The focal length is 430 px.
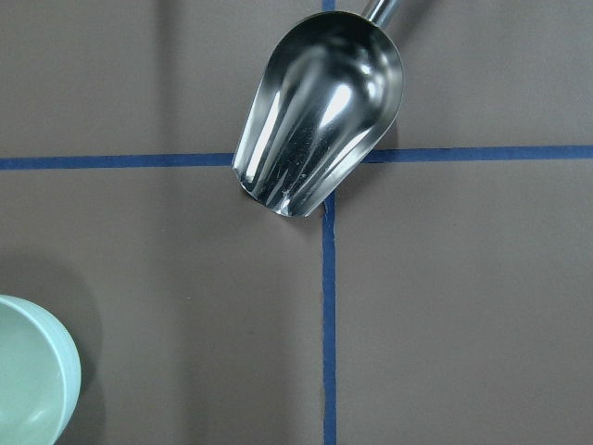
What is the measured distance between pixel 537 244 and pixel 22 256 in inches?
16.18

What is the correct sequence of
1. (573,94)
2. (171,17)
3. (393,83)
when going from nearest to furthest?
1. (393,83)
2. (573,94)
3. (171,17)

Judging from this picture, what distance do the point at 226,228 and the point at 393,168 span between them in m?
0.14

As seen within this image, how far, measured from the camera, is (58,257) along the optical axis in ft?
1.16

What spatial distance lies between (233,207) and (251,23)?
0.15m

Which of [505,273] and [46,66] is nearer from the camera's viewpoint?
[505,273]

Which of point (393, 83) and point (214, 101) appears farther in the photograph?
point (214, 101)

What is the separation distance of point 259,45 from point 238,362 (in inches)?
9.91

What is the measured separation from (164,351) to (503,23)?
1.200ft

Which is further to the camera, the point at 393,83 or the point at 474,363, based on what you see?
the point at 474,363

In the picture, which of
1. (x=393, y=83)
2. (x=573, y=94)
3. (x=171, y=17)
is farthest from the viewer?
(x=171, y=17)

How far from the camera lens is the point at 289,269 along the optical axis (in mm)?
337

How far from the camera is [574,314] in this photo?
318 millimetres

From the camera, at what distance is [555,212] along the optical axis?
31.8cm

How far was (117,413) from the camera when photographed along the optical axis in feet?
1.15

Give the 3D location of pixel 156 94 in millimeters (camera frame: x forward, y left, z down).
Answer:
(345, 114, -102)

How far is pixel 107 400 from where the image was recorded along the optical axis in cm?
35.2

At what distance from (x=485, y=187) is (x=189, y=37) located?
259 millimetres

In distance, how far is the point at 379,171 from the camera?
0.33 m

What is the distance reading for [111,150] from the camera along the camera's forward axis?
0.35 meters

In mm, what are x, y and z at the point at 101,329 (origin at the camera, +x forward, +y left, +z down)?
(352, 161, 89)

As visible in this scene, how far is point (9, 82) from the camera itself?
1.171 ft

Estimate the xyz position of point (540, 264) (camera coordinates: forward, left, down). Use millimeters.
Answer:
(319, -181, 33)
